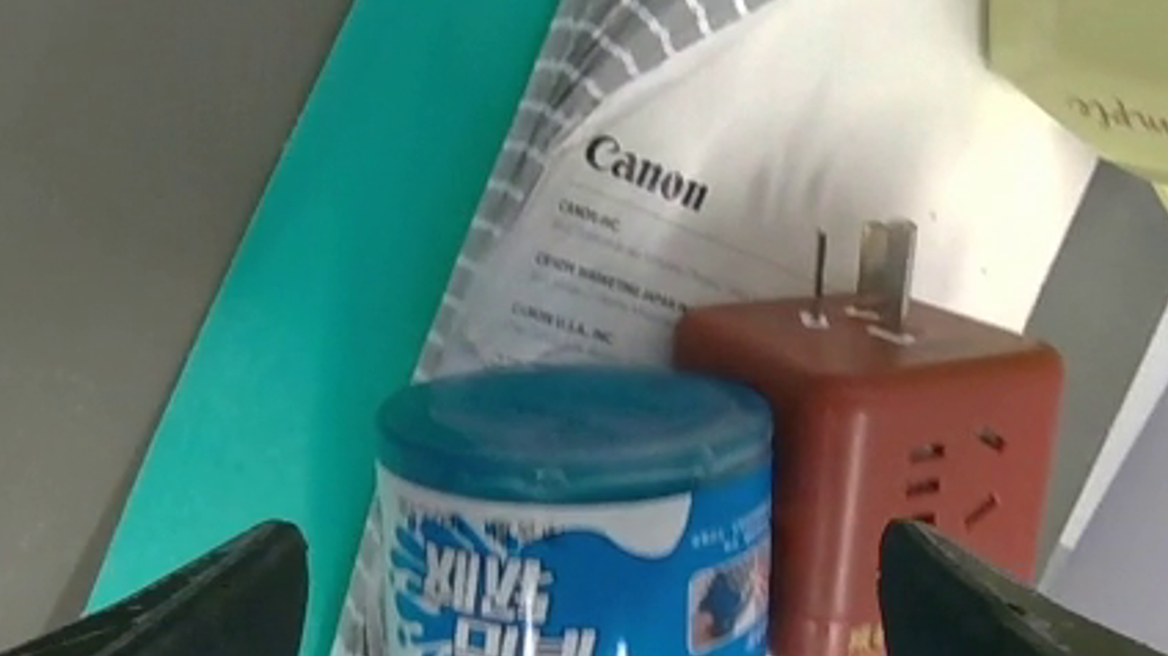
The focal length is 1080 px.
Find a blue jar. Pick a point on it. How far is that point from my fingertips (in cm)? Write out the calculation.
Where the fingertips would meet: pixel (589, 547), depth: about 14.9 cm
Blue jar: pixel (577, 654), depth: about 15.4 cm
Ahead = object depth - fingertip depth = 15.4 - 14.9 = 0.5 cm
Right of the fingertips: about -0.2 cm
Down from the fingertips: about 1.6 cm
Straight-line distance = sqrt(ahead^2 + right^2 + down^2) = sqrt(0.5^2 + (-0.2)^2 + 1.6^2) = 1.7 cm
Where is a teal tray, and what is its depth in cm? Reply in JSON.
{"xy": [373, 227], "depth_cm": 19.5}
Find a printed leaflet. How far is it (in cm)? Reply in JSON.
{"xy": [645, 199], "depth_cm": 20.5}
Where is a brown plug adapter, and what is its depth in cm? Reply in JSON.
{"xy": [896, 475], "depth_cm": 18.1}
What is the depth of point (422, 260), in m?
0.20
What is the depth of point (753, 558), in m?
0.17
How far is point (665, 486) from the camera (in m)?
0.15
